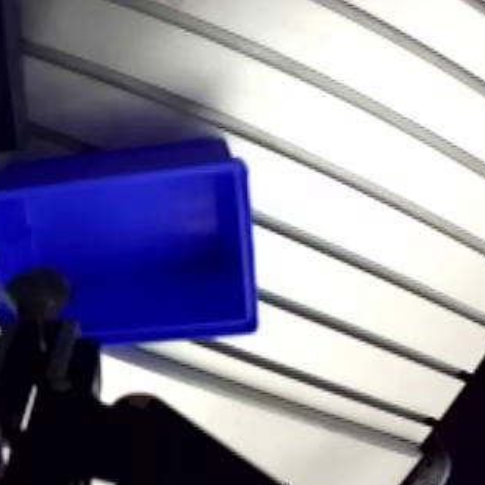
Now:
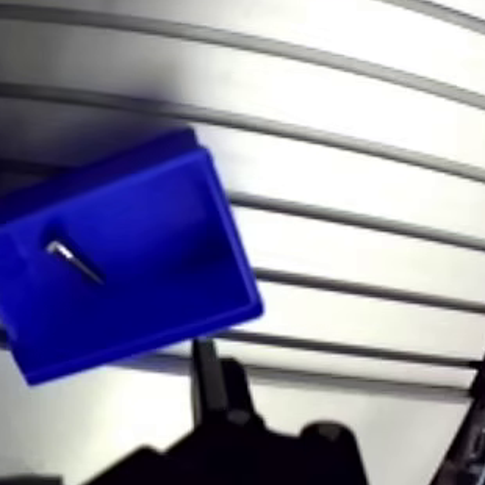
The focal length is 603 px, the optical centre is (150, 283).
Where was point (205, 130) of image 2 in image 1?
[237, 143]
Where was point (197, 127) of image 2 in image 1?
[229, 138]
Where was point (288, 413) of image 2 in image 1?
[244, 432]
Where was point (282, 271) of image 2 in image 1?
[280, 296]
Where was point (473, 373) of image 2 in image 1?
[428, 429]
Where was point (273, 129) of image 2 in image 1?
[300, 157]
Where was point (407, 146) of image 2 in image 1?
[420, 203]
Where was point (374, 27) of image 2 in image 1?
[418, 85]
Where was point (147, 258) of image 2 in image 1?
[150, 253]
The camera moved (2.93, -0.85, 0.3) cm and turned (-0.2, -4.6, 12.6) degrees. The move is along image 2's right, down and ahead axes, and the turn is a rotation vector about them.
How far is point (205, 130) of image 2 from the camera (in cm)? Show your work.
In image 1: (237, 143)
Lens distortion: small
Without the rotation = (237, 143) rotated by (0.2, 4.6, -12.6) degrees = (253, 118)
Shift in x = 253 - 205 = 48 px
Pixels from centre = 253 - 150 = 103 px
Depth = (focal length · move right - pixels from centre · move ahead) / shift = (603 · 2.93 - 103 · 0.3) / 48 = (1766.79 - 30.9) / 48 = 1735.89 / 48 = 36.2 cm
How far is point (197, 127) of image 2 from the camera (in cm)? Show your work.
In image 1: (229, 138)
Lens distortion: small
Without the rotation = (229, 138) rotated by (0.2, 4.6, -12.6) degrees = (244, 115)
Shift in x = 244 - 197 = 47 px
Pixels from centre = 244 - 150 = 94 px
Depth = (focal length · move right - pixels from centre · move ahead) / shift = (603 · 2.93 - 94 · 0.3) / 47 = (1766.79 - 28.2) / 47 = 1738.59 / 47 = 37.0 cm
